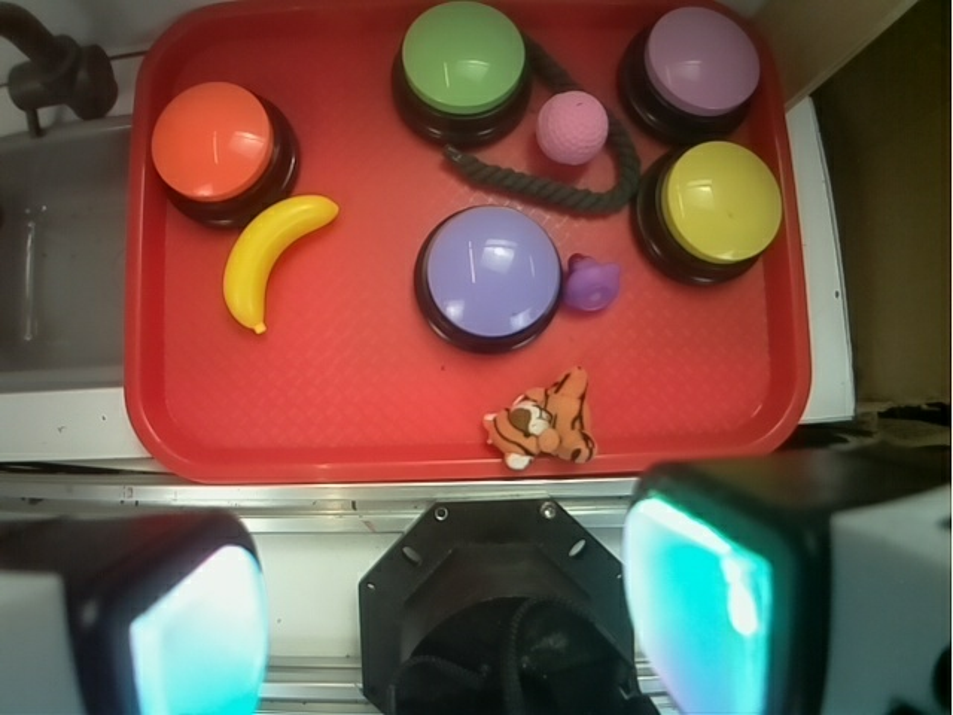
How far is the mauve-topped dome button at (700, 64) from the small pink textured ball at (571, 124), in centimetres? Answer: Roughly 9.1 centimetres in a straight line.
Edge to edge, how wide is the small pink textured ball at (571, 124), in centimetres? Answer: Roughly 4.0 centimetres.
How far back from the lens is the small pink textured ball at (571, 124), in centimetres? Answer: Depth: 26.5 centimetres.
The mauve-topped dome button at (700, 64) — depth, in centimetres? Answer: Estimated at 27.2 centimetres.
